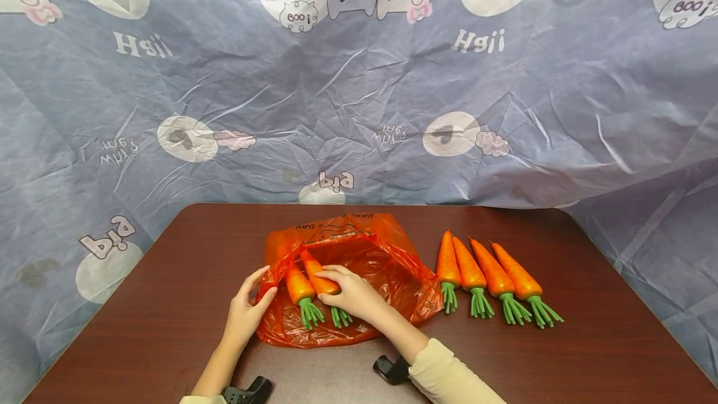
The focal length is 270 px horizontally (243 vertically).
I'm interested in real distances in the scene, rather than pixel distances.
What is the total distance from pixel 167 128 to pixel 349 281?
1.847ft

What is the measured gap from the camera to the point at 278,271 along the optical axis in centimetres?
46.1

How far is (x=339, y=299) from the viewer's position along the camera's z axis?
41.9 cm

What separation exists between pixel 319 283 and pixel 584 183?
493mm

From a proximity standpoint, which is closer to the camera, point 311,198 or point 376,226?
point 376,226

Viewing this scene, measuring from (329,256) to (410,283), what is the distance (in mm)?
176

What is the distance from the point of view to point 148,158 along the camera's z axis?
63.1 centimetres

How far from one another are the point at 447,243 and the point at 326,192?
367 millimetres

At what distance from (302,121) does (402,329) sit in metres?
0.497

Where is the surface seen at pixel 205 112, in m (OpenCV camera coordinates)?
(-0.321, -0.219, 0.582)

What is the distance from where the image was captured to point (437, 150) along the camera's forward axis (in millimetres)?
674

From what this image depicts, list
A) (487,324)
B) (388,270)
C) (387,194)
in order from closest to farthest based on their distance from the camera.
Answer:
(487,324) < (388,270) < (387,194)

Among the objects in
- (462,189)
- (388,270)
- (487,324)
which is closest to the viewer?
(487,324)

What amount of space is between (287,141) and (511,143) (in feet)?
1.633

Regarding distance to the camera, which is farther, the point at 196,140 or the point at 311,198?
the point at 311,198

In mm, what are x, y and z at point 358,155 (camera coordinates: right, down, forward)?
(17, -131, 676)

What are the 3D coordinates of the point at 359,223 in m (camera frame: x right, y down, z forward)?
(0.017, 0.050, 0.551)

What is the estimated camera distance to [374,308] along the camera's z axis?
1.292 feet

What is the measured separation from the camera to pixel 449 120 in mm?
613

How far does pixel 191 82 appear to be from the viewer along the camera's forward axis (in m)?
0.532

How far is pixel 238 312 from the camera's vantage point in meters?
0.414

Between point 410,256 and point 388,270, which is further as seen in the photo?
point 388,270

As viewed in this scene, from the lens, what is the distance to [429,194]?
0.775 m
